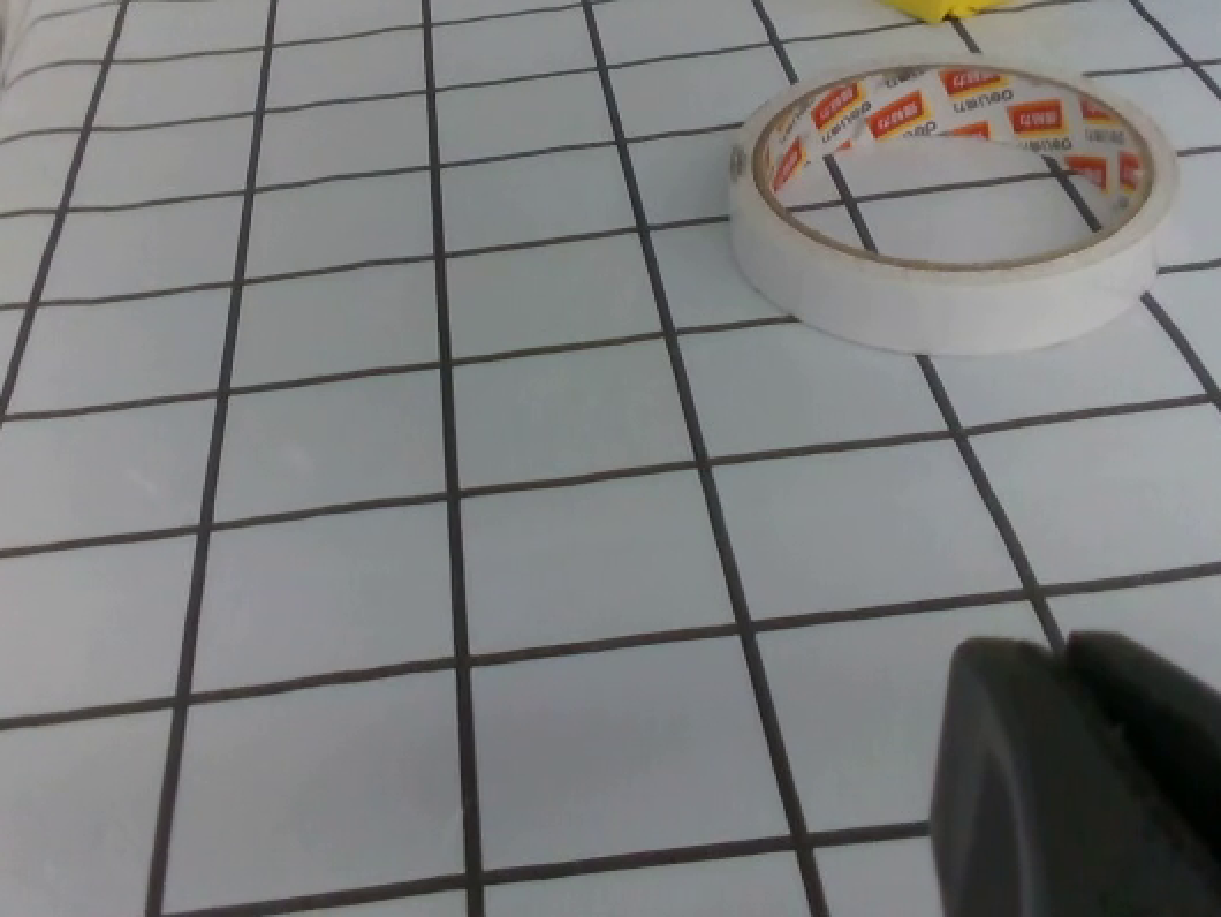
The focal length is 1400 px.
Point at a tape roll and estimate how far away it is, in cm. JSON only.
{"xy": [883, 300], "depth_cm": 28.1}
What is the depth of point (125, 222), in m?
0.362
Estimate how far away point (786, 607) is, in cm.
24.0
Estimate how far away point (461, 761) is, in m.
0.223
